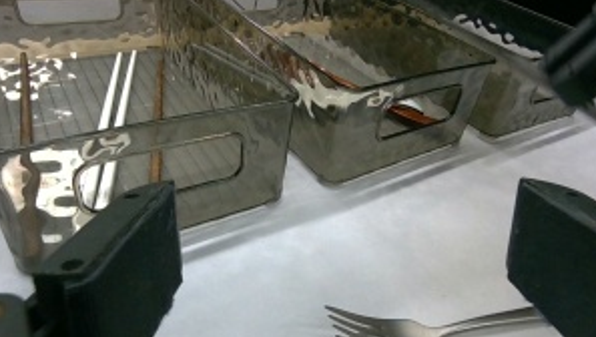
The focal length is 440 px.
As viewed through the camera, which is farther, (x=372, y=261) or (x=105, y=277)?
(x=372, y=261)

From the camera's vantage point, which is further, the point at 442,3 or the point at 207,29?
the point at 442,3

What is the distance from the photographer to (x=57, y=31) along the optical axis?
1.290 ft

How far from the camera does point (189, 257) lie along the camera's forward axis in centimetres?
24.0

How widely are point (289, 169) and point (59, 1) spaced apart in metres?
0.256

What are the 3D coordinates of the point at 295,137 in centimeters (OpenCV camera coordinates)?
(-0.1, -2.2, 31.6)

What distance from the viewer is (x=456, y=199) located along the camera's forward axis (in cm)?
31.1

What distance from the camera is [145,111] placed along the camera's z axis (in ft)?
1.138

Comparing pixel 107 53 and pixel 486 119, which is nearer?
pixel 486 119

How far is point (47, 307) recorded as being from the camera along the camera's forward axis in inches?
2.50

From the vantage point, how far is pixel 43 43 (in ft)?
1.287

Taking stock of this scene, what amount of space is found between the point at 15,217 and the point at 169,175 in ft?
0.338

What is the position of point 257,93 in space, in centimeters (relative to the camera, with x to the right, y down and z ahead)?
(-2.6, -4.9, 28.3)

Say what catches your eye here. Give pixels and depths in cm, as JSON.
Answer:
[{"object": "fork", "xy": [408, 333], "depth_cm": 21.8}]

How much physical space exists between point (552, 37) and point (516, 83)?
0.148 metres

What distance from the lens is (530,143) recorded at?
0.391 m

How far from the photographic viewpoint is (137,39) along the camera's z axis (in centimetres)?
43.0

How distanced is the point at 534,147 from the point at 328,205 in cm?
22.1
